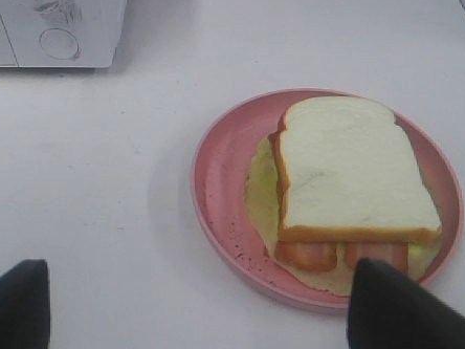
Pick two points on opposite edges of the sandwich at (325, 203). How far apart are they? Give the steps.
Actual size ≈ 12.8 cm
Endpoints: (258, 231), (418, 165)
Apparent size = √((418 − 258)² + (231 − 165)²) = 173 px
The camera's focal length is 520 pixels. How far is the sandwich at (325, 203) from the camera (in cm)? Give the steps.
Distance from the camera = focal length × actual size / apparent size = 520 × 12.8 / 173 = 38.5 cm
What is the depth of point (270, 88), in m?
0.527
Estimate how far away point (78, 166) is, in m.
0.464
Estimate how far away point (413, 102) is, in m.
0.515
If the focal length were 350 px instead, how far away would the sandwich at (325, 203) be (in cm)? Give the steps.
Distance from the camera = focal length × actual size / apparent size = 350 × 12.8 / 173 = 25.9 cm
